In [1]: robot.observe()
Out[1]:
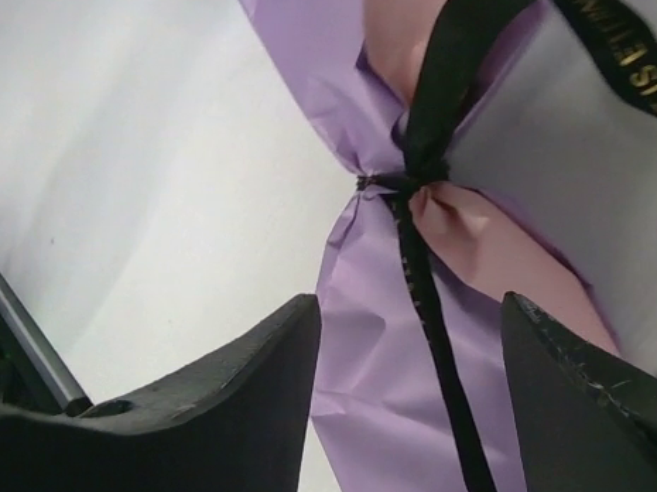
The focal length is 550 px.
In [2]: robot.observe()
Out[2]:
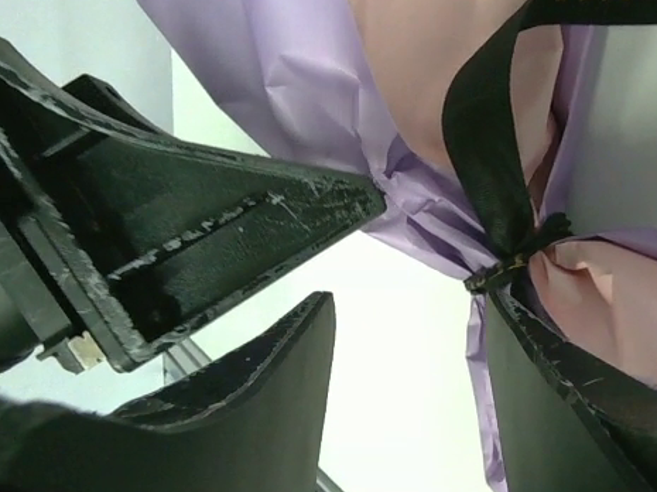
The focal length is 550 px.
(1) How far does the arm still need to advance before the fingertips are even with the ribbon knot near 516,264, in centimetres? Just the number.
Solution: 2.4
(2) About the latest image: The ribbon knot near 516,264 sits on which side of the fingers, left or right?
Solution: right
